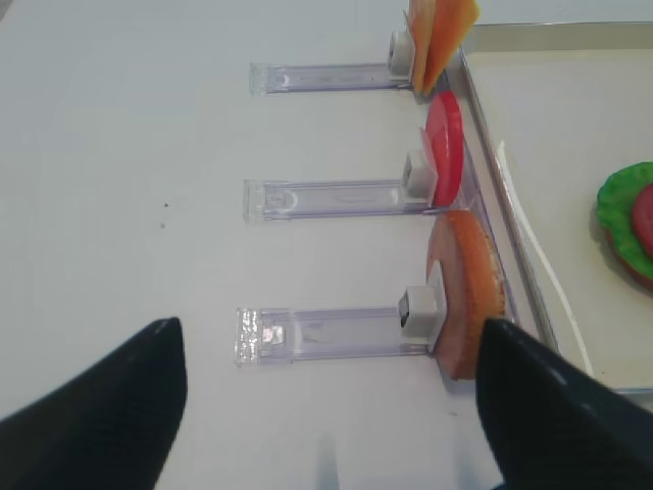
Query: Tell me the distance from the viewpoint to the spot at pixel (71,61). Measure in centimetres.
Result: Around 52.1 centimetres
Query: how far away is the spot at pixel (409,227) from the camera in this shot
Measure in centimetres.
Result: Around 38.7 centimetres
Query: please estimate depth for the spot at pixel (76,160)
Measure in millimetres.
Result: Around 441 millimetres
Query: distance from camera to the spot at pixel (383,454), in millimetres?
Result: Around 294 millimetres
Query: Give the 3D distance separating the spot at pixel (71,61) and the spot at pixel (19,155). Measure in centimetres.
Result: Around 13.0 centimetres
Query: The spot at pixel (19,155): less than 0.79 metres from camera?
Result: Yes
